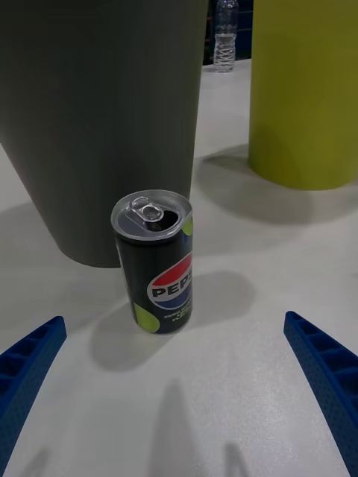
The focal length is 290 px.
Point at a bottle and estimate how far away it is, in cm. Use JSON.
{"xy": [227, 13], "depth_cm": 79.8}
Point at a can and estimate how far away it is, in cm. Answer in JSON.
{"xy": [154, 241], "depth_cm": 17.3}
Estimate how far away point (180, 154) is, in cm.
24.7
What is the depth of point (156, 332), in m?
0.235
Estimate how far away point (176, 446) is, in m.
0.179
